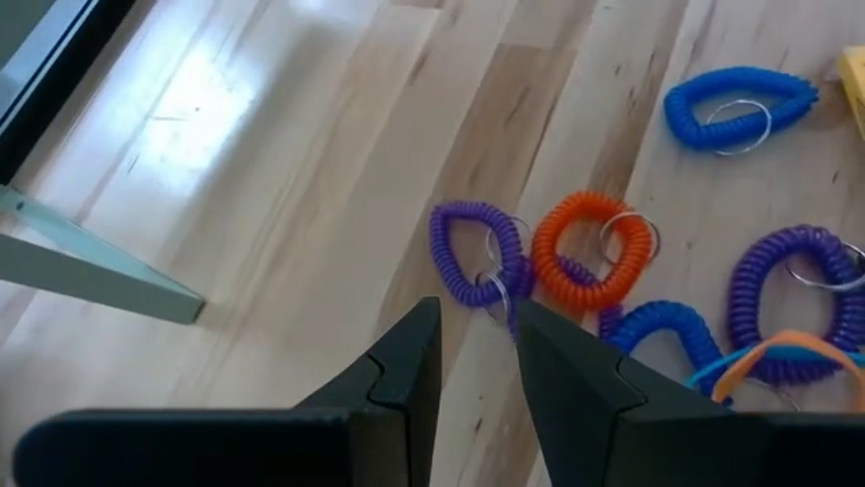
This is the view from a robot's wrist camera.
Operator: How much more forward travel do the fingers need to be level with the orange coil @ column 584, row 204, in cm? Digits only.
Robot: 8.8
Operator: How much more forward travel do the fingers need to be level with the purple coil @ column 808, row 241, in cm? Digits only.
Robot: 5.7
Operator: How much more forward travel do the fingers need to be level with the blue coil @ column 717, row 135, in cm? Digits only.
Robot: 9.4
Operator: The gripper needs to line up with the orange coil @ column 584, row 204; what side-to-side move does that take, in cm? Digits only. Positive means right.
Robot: 5.4
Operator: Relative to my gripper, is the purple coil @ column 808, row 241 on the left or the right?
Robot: right
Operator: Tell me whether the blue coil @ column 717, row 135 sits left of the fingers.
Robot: no
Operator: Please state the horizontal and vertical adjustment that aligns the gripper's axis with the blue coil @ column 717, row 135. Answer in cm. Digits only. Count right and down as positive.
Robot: [10.9, -3.7]
